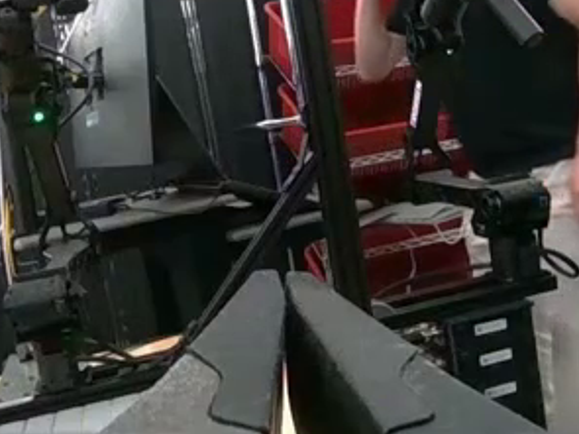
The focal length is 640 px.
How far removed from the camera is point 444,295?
0.870m

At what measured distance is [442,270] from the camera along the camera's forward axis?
2.412 meters

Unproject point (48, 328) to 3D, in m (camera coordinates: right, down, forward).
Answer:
(-0.277, 0.128, 0.707)

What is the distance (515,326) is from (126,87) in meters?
0.885

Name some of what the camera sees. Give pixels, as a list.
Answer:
- person [528, 85]

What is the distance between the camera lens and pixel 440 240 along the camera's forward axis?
240.3cm

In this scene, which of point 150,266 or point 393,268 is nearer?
point 150,266

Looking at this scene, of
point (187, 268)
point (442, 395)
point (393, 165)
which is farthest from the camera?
point (393, 165)

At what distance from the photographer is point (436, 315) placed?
83.4 centimetres

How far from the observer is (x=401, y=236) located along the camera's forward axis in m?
2.386

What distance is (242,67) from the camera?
103.57 inches

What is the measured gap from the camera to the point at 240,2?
2.634 meters

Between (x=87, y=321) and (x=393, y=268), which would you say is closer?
(x=87, y=321)

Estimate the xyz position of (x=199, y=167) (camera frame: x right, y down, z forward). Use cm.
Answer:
(-22.1, -11.9, 151.8)

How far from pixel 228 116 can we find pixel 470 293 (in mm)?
1891

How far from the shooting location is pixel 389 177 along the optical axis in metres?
2.384

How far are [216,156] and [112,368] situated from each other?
1.891 meters

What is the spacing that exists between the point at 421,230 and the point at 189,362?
237.7 cm
